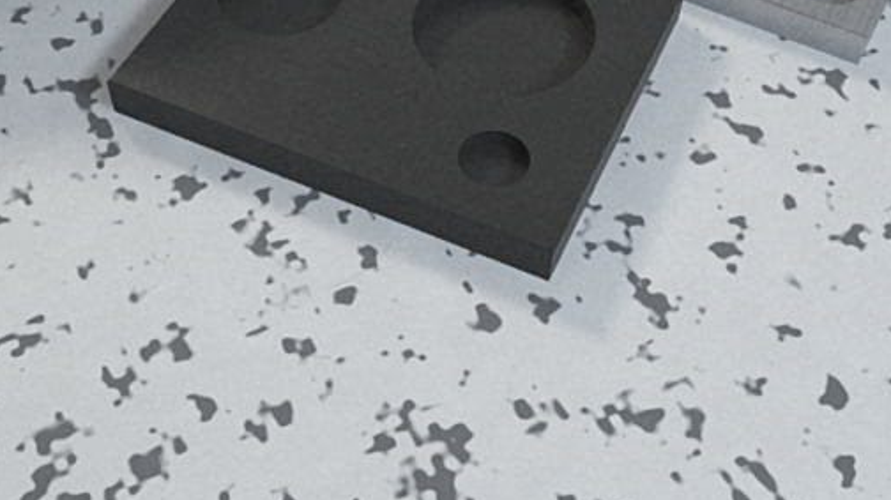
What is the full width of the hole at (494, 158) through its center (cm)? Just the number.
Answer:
1.5
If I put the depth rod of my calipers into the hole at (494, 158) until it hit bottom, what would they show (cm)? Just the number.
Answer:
0.4
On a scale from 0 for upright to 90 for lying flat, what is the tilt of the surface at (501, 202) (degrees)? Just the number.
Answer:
90
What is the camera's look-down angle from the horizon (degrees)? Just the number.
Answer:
55
